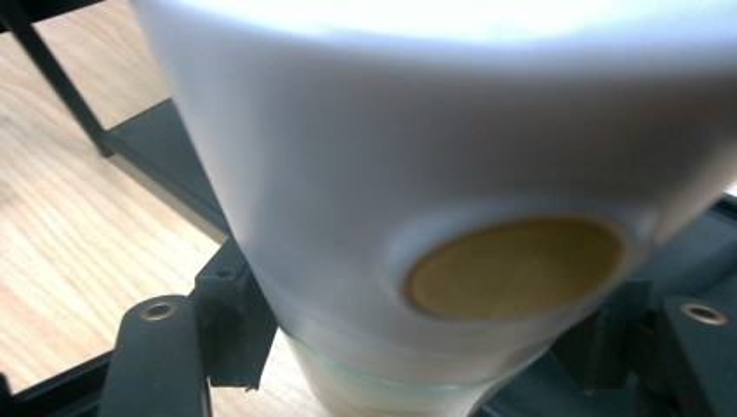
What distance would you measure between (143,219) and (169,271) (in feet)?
0.126

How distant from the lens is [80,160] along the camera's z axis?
227 millimetres

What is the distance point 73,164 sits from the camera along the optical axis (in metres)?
0.225

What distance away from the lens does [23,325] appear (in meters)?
0.171

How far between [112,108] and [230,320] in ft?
0.786

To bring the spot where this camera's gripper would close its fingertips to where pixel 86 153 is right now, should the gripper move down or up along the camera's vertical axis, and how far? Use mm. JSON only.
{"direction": "up", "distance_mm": 40}

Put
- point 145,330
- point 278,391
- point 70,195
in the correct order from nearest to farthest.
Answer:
point 145,330, point 278,391, point 70,195

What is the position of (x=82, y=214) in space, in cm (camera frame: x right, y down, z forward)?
(-15.5, 0.3, 20.3)

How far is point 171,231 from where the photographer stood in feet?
0.640

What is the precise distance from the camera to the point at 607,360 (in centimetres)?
7.4

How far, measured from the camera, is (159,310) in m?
0.065

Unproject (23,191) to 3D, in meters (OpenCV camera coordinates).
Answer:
(-0.198, -0.009, 0.216)

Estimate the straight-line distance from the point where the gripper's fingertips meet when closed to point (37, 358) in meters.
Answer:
0.171

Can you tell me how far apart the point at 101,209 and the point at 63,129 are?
0.277 feet

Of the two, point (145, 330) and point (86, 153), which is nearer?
point (145, 330)

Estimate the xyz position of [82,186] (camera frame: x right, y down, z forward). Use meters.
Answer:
(-0.163, -0.012, 0.215)

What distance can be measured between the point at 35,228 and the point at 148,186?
0.060 meters

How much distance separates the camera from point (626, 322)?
0.072m

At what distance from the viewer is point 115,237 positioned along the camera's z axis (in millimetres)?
194

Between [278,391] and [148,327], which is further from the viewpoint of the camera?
[278,391]

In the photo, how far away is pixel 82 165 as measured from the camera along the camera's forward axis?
0.735 ft

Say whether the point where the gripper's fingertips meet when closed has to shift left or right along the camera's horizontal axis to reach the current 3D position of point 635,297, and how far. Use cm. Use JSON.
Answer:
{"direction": "right", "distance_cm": 4.2}

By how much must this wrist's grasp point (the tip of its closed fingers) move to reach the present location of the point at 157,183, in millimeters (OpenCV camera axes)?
(-127, -21, 100)

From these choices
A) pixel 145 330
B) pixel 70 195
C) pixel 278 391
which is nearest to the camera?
pixel 145 330

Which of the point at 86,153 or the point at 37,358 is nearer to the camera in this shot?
the point at 37,358

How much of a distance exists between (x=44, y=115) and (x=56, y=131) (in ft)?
0.073
